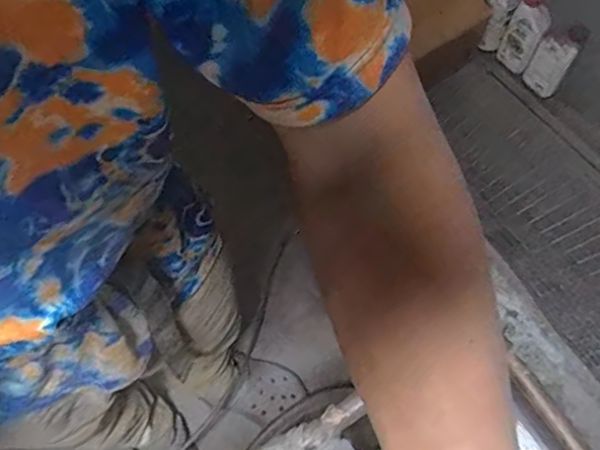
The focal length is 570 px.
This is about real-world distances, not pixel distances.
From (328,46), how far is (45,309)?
0.243m

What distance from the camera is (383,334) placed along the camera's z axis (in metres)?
0.257

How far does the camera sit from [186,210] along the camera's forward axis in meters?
0.526

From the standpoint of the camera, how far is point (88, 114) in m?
0.234

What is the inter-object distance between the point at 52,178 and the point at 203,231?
30.2 cm

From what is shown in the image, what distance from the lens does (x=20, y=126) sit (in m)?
0.213

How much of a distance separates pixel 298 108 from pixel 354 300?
98 millimetres

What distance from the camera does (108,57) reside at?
0.687 ft

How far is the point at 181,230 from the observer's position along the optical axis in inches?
20.59

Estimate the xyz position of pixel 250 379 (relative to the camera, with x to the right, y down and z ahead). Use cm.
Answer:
(-9.6, 31.4, 123.1)

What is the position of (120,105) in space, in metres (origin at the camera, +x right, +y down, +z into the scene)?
(-0.072, -0.049, 0.235)

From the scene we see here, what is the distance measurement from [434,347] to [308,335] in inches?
41.49

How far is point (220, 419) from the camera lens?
4.214 ft

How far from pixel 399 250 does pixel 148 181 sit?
14.3 cm

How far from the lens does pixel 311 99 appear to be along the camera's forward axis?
0.699 feet

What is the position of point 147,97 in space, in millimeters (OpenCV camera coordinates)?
(-60, -52, 231)

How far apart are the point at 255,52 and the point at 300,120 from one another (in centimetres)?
3.5

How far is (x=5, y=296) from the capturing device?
0.313 m
